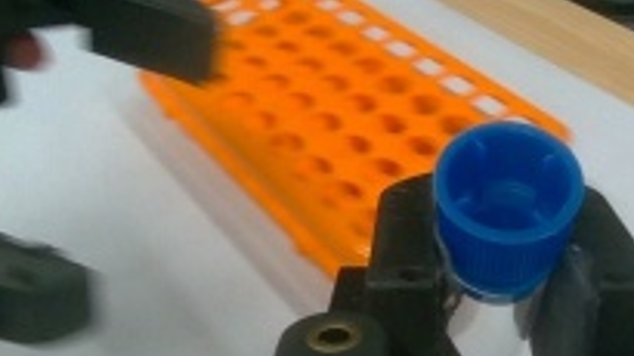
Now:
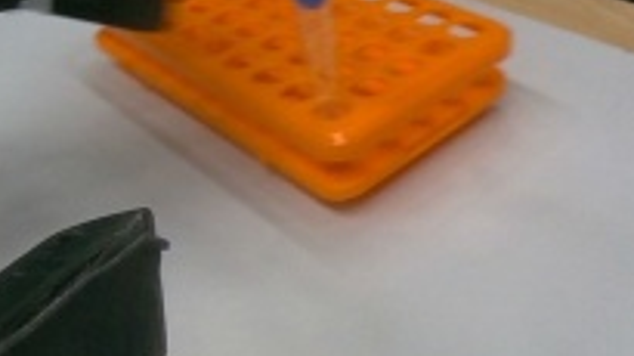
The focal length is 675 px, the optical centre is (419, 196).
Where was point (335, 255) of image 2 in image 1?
out of view
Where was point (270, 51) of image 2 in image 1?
[316, 132]
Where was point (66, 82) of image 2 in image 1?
[109, 116]
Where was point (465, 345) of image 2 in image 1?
out of view
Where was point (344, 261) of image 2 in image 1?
out of view
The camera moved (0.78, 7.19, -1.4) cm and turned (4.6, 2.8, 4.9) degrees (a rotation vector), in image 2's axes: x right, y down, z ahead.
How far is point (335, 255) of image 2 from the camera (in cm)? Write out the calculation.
Same point in image 1: out of view, so can't triangulate
Estimated depth ≈ 29.1 cm
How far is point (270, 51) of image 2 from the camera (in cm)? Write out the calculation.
Same point in image 1: (316, 132)
Lens distortion: small
With the camera's turn undone = (316, 132) rotated by (-4.6, -2.8, -4.9) degrees = (280, 196)
Shift in y = 196 − 51 = 145 px
Pixels from centre = 196 − 196 = 0 px
Depth = (focal length × move down − pixels from centre × move ahead) / shift = (675 × 7.19 − 0 × (-1.4)) / 145 = (4853.25 − 0) / 145 = 4853.25 / 145 = 33.5 cm
